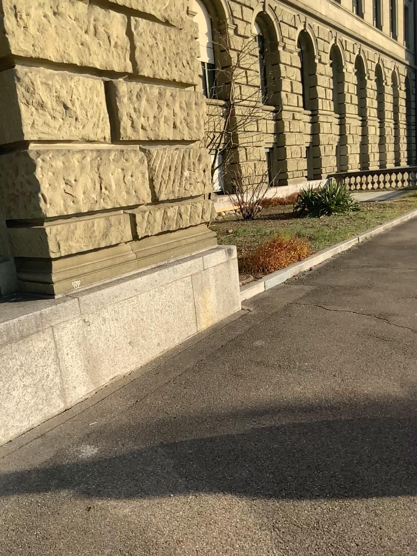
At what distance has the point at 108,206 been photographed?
355 cm

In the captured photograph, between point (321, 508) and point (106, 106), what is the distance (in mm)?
3019

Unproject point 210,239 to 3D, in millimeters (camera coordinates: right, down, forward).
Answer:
(31, -329, 4602)

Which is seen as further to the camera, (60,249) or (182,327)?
(182,327)

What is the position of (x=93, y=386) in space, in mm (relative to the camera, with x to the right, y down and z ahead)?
(-819, 823, 3305)

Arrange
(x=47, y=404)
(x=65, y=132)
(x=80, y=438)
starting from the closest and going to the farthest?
(x=80, y=438) → (x=47, y=404) → (x=65, y=132)

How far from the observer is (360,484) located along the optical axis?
216 cm

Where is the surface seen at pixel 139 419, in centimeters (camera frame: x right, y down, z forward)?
(-43, 92, 289)

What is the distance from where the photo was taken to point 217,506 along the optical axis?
2.10 meters

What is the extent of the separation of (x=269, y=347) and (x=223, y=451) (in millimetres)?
1440

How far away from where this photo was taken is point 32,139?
9.92 ft

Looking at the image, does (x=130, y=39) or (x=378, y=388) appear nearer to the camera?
(x=378, y=388)

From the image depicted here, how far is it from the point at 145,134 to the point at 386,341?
261 cm

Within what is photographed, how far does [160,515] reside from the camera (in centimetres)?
207

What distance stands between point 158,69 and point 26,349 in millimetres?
2548

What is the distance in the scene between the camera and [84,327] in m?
3.23

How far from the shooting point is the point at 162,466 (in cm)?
240

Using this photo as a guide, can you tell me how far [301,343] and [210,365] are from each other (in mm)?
815

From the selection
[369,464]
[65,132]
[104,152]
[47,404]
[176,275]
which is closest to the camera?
[369,464]

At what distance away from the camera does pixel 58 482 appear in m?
2.35

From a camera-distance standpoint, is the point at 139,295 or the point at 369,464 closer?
the point at 369,464

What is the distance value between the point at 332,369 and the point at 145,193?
2045mm

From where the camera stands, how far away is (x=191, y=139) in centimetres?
432
